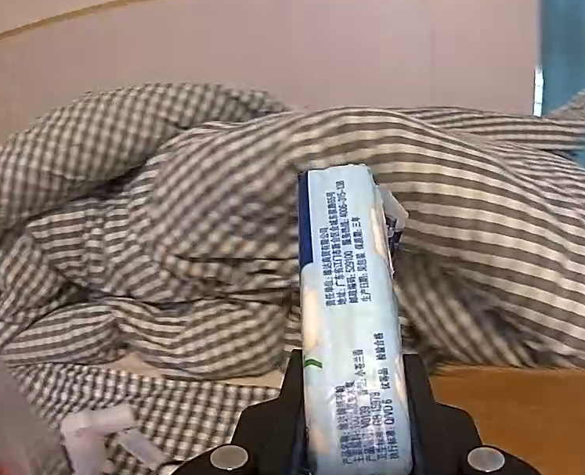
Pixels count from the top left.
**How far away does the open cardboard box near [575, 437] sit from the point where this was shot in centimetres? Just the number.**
36.9

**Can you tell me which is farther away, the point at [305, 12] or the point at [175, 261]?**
point at [305, 12]

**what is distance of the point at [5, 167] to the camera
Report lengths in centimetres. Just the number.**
58.9

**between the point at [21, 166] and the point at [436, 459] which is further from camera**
point at [21, 166]

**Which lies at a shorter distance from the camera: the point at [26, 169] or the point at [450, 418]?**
point at [450, 418]

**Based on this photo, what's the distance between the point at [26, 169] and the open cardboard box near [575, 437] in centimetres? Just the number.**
72.8

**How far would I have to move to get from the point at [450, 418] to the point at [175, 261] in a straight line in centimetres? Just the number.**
54.8

